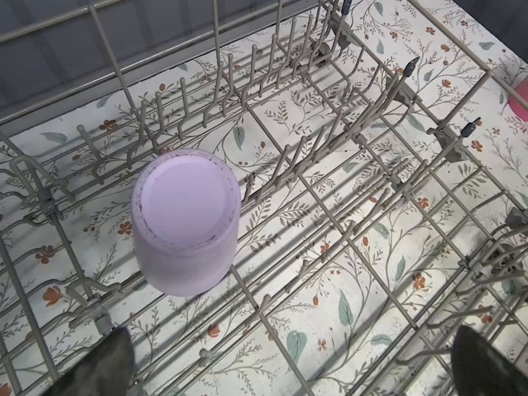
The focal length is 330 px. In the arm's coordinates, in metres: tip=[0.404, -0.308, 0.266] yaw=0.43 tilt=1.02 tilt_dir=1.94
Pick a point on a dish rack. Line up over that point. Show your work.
Dish rack: at (502, 258)
Going straight down, the gripper lands at: (260, 366)
Offset right in the picture ≈ 0.234 m
Offset up in the picture ≈ 0.084 m
Picture right, in the arm's axes = (cos(yaw), sin(yaw)) = (cos(0.43), sin(0.43)) = (0.909, 0.417)
Picture up, in the arm's axes = (-sin(yaw), cos(yaw)) = (-0.417, 0.909)
Move = offset right * picture right + offset up * picture up = 0.234 * (0.909, 0.417) + 0.084 * (-0.417, 0.909) = (0.178, 0.174) m
New position = tip + move = (0.404, -0.308) + (0.178, 0.174) = (0.582, -0.134) m
Distance to move = sqrt(0.178^2 + 0.174^2) = 0.249 m
Lined up already (within 0.02 m)? 0.249 >= 0.02, so no
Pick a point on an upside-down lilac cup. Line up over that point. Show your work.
Upside-down lilac cup: at (185, 220)
Going straight down, the gripper lands at: (260, 366)
Offset right in the picture ≈ -0.050 m
Offset up in the picture ≈ 0.061 m
Picture right, in the arm's axes = (cos(yaw), sin(yaw)) = (cos(0.43), sin(0.43)) = (0.909, 0.417)
Picture up, in the arm's axes = (-sin(yaw), cos(yaw)) = (-0.417, 0.909)
Move = offset right * picture right + offset up * picture up = -0.050 * (0.909, 0.417) + 0.061 * (-0.417, 0.909) = (-0.071, 0.035) m
New position = tip + move = (0.404, -0.308) + (-0.071, 0.035) = (0.333, -0.273) m
Distance to move = sqrt((-0.071)^2 + 0.035^2) = 0.079 m
Lined up already (within 0.02 m)? 0.079 >= 0.02, so no
